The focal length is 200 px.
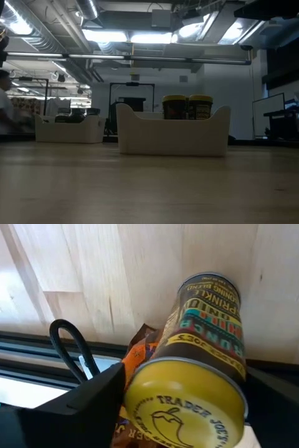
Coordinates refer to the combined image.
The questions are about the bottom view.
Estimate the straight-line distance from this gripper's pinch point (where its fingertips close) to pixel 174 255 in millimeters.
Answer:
89

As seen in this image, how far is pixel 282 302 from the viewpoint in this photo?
5.70 inches

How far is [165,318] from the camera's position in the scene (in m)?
0.183

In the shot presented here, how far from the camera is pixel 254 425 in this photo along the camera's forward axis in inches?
3.40

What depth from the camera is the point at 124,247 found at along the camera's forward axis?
15.6 cm

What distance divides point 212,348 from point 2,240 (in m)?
0.208

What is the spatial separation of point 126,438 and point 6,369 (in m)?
0.235

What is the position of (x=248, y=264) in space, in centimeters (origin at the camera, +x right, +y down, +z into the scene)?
(6.8, -5.0, 13.7)

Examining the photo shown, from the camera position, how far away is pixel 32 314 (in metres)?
0.233

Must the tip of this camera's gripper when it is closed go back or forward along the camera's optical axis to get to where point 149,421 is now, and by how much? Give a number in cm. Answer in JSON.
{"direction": "back", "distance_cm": 2.6}

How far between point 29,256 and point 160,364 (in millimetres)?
178

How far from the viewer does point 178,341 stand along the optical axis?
86mm

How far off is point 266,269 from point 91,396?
137 mm

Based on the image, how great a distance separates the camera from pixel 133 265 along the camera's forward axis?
0.162 metres

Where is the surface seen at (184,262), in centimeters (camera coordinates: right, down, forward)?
(2.6, -5.4, 14.9)

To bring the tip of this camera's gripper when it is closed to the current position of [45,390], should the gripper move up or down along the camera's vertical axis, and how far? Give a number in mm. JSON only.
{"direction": "down", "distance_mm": 63}

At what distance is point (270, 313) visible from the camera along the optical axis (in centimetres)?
15.2

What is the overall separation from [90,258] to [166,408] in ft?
0.468

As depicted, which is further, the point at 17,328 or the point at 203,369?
the point at 17,328

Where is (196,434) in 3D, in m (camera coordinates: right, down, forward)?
(0.019, 0.040, 0.080)

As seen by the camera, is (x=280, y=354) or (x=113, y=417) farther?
(x=280, y=354)

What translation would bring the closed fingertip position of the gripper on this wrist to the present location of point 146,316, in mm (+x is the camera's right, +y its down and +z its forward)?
(-17, -38, 79)

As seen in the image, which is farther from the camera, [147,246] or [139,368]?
[147,246]

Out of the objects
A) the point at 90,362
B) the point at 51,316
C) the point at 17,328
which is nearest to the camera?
the point at 90,362

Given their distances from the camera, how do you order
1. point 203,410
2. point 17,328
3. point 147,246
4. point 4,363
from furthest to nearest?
1. point 4,363
2. point 17,328
3. point 147,246
4. point 203,410

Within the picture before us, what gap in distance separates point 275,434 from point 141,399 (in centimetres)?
5.2

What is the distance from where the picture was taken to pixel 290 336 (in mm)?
158
